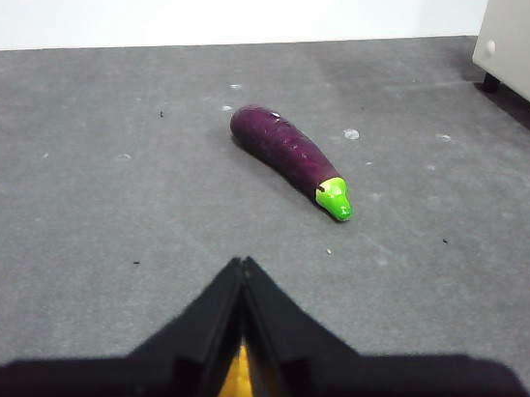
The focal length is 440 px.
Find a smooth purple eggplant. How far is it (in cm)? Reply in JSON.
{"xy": [287, 153], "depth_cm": 36.8}
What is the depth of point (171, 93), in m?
0.557
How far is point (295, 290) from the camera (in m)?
0.281
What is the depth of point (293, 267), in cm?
29.8
